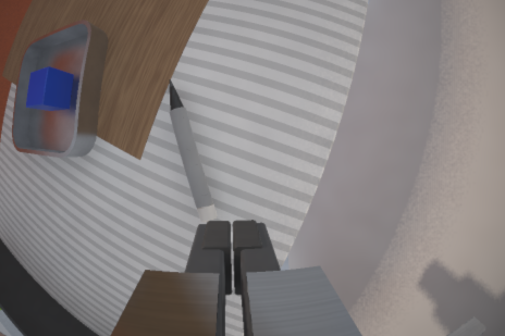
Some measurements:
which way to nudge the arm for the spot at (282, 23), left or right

Right.

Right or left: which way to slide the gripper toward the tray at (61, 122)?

Left.

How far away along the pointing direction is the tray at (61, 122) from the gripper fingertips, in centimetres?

~16.3 cm.

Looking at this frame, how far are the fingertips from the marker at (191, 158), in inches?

~4.5 in.

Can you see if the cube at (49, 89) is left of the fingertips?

Yes.

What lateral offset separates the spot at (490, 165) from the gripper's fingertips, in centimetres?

24.2 cm to the right.

